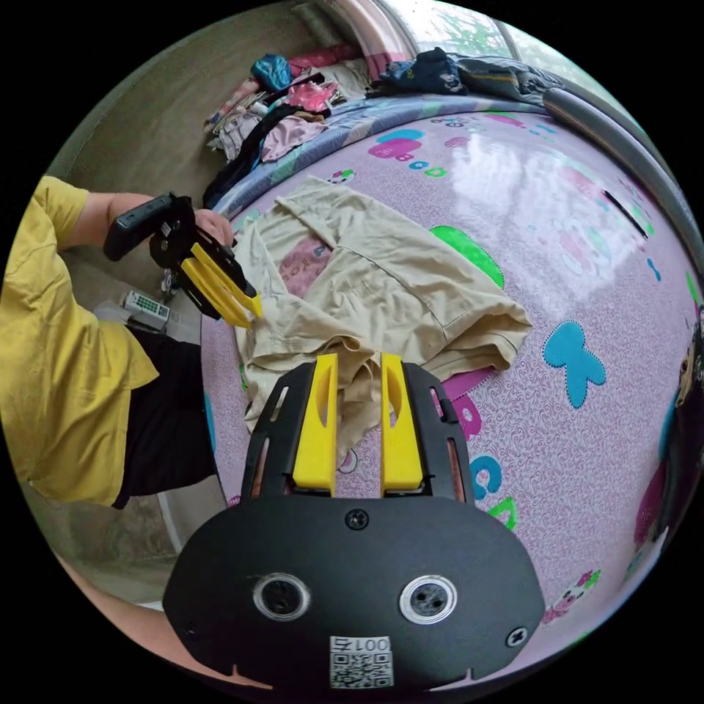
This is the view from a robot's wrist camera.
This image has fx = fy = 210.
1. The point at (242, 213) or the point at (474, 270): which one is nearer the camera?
The point at (474, 270)
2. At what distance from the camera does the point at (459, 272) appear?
23.0 cm
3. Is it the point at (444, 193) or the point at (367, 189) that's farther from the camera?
The point at (367, 189)
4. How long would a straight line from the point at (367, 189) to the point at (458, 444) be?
51.1 cm
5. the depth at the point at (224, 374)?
36.5 cm
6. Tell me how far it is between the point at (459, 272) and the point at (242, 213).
79.6 cm
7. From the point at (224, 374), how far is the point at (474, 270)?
45.8 cm
